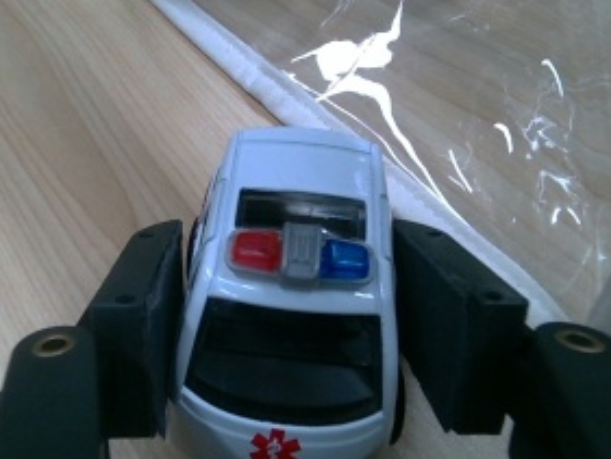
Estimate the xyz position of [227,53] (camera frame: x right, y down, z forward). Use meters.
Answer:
(-0.026, -0.058, 0.152)

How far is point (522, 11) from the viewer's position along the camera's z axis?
179mm

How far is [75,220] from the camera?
11.7cm

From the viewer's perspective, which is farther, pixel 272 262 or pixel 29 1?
pixel 29 1

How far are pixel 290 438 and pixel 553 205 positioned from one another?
10.1cm

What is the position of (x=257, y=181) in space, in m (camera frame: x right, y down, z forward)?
(-0.009, -0.009, 0.087)

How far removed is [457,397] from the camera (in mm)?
74

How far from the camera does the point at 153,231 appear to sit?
9.0 cm

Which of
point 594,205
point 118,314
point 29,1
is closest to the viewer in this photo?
point 118,314

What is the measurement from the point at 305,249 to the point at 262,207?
13mm

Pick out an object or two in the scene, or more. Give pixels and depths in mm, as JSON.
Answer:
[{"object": "toy ambulance", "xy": [290, 312], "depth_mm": 76}]

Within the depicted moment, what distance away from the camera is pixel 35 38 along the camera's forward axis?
0.494 ft

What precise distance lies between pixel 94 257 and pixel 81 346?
59mm

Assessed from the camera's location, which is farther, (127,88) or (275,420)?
(127,88)

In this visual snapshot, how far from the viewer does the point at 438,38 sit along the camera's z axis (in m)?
0.167

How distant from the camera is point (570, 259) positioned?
127mm

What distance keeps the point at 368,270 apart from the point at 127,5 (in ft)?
0.469

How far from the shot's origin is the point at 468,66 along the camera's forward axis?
161 millimetres
